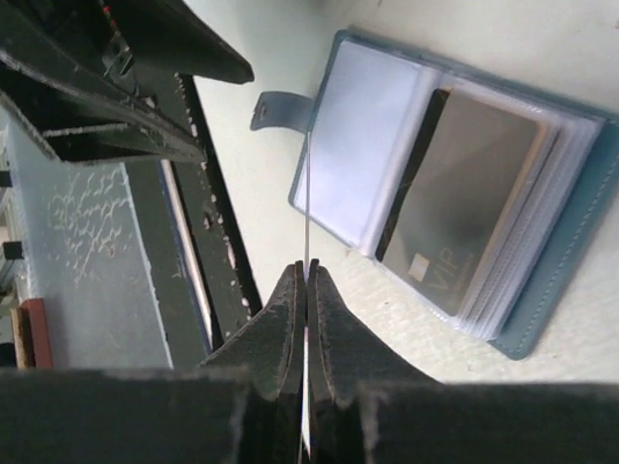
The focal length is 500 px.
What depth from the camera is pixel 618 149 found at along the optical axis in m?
0.175

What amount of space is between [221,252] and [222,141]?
0.265 ft

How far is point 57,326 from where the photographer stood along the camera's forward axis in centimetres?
64.2

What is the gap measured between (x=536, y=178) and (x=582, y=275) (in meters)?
0.042

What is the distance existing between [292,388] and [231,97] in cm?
30.9

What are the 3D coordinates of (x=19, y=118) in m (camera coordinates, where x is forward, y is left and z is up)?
(0.239, 0.141, 0.055)

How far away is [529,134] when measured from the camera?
18.4 cm

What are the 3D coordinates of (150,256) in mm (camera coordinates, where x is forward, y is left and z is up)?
(439, 139, -21)

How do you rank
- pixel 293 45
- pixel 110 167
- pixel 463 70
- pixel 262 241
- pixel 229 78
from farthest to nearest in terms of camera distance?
pixel 110 167, pixel 262 241, pixel 293 45, pixel 229 78, pixel 463 70

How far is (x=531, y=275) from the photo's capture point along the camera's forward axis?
0.199 metres

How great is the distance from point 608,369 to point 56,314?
63.8 centimetres

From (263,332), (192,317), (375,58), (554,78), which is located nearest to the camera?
(263,332)

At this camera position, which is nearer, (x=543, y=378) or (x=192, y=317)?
(x=543, y=378)

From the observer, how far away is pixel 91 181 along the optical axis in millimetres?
534

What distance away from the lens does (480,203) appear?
20.2 centimetres

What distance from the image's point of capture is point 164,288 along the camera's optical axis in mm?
422

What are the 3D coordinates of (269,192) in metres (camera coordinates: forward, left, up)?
(0.325, 0.026, 0.026)

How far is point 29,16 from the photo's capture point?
0.212 meters

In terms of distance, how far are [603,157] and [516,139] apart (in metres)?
0.031

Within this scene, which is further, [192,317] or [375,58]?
[192,317]

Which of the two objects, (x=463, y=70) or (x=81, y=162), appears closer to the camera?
(x=463, y=70)

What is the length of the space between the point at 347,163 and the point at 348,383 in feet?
0.660

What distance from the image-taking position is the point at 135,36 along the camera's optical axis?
265 mm
